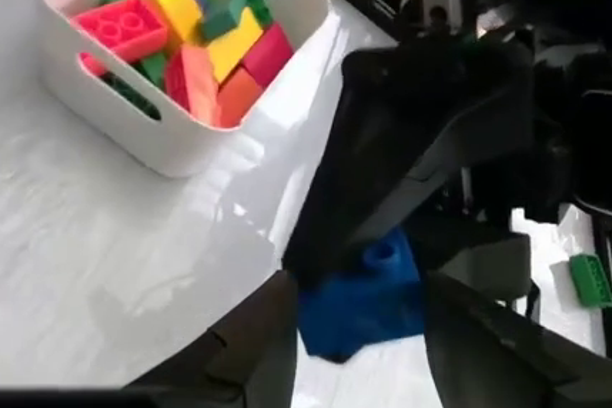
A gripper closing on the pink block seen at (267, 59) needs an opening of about 0.030 m.
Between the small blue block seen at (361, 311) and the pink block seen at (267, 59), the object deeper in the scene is the pink block.
